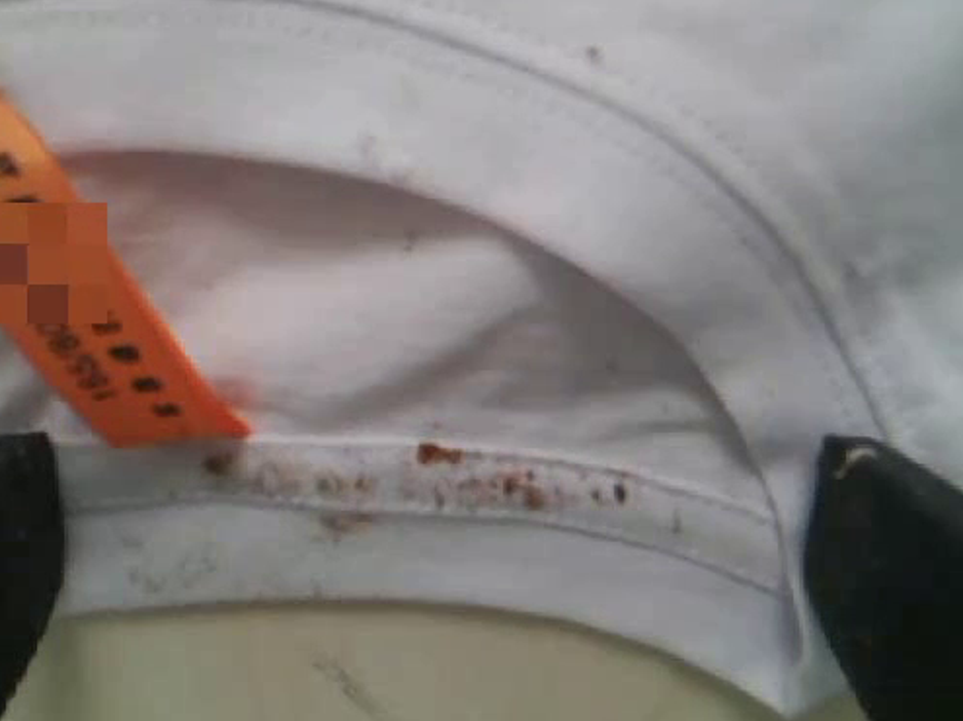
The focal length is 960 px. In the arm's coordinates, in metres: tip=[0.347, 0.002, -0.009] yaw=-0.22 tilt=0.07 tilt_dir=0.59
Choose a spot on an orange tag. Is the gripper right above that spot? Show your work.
Orange tag: pixel (53, 283)
Spot straight below the gripper: (442, 487)
Error right in the picture ~ -0.042 m
Error up in the picture ~ 0.033 m
Picture right, in the arm's axes = (cos(yaw), sin(yaw)) = (cos(-0.22), sin(-0.22)) = (0.976, -0.218)
Picture up, in the arm's axes = (-sin(yaw), cos(yaw)) = (0.218, 0.976)
Move = error right * picture right + error up * picture up = -0.042 * (0.976, -0.218) + 0.033 * (0.218, 0.976) = (-0.034, 0.041) m
New position = tip + move = (0.347, 0.002) + (-0.034, 0.041) = (0.313, 0.043) m
Length of the move = sqrt((-0.034)**2 + 0.041**2) = 0.053 m
Lined up (within 0.02 m)? 0.053 >= 0.02, so no
